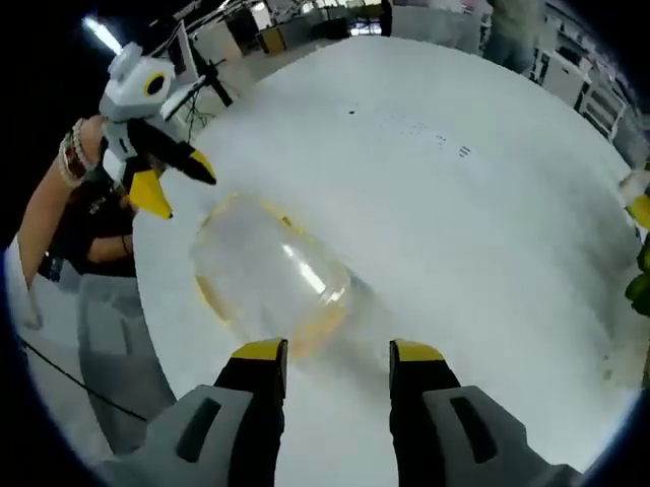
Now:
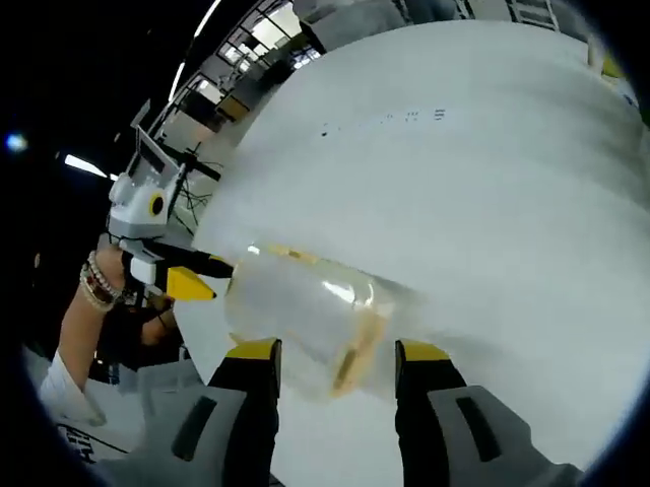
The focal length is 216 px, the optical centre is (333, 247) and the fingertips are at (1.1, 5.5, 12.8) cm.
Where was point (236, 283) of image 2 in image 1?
[214, 222]
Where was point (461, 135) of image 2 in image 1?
[473, 181]
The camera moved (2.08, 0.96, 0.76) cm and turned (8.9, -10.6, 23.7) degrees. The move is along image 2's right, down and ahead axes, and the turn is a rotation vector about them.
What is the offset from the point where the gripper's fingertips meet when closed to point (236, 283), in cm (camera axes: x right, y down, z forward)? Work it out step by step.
Same point in image 1: (214, 222)
Lens distortion: too large to triangulate
Depth ≈ 22.8 cm
Right of the camera ≈ -11.2 cm
Down from the camera ≈ 4.2 cm
From the fingertips = (right, down, depth) − fingertips = (-11.2, 4.2, 22.8) − (1.1, 5.5, 12.8) = (-12.3, -1.3, 10.0) cm
Between the fingers? no
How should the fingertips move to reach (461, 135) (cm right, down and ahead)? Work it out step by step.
Same point in image 1: (473, 181)
Lens distortion: too large to triangulate
Depth ≈ 20.3 cm
Right of the camera ≈ 15.7 cm
Down from the camera ≈ -13.7 cm
From the fingertips = (right, down, depth) − fingertips = (15.7, -13.7, 20.3) − (1.1, 5.5, 12.8) = (14.6, -19.2, 7.5) cm
Between the fingers? no
